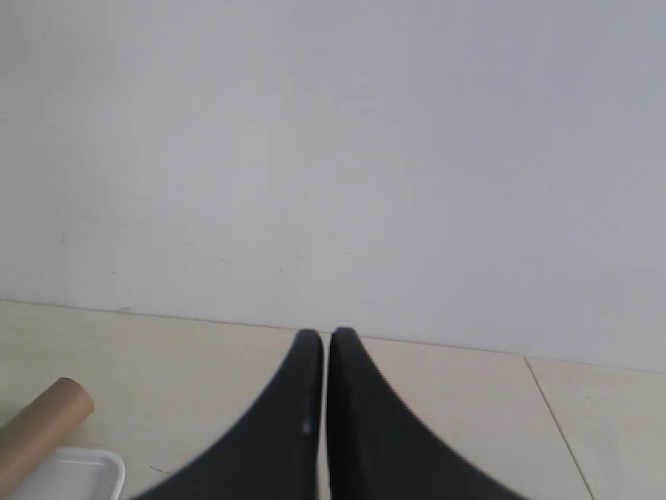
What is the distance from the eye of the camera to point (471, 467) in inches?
2.58

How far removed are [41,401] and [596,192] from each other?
675 mm

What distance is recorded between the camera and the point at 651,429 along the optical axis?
693 mm

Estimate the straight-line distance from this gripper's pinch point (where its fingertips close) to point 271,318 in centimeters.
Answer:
65.0

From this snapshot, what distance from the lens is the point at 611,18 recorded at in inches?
21.26

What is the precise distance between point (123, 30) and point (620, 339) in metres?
0.781

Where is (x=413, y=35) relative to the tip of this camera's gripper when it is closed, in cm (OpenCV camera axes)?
(8.8, -23.7, 43.0)

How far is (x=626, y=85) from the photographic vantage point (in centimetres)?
57.7

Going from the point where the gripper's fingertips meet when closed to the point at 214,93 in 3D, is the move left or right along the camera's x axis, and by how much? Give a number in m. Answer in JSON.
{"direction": "left", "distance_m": 0.132}

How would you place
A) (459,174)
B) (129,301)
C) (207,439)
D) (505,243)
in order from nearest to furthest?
(207,439) < (459,174) < (505,243) < (129,301)

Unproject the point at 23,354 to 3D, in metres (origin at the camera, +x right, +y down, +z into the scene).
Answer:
(-0.392, 0.161, 0.659)

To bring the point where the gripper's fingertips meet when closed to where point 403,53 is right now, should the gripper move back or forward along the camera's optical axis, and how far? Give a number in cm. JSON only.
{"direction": "forward", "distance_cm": 44.0}

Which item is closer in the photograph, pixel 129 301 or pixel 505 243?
pixel 505 243

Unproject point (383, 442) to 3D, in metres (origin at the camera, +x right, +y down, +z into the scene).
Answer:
(0.007, 0.030, 0.072)

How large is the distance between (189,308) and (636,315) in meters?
0.644

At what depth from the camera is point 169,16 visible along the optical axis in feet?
1.786

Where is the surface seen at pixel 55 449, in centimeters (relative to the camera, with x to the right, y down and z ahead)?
(-28.8, 23.1, 54.1)

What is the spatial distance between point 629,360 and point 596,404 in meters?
0.116

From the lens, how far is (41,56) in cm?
56.7

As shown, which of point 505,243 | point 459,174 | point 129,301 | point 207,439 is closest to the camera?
point 207,439

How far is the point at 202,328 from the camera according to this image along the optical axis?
2.461 feet

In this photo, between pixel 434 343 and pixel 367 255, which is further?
pixel 434 343

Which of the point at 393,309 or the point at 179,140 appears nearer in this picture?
the point at 179,140

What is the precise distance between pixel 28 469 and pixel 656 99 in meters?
0.760

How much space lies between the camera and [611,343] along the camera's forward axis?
772mm

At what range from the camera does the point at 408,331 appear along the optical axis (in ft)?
2.514

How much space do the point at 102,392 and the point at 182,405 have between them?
0.323 ft
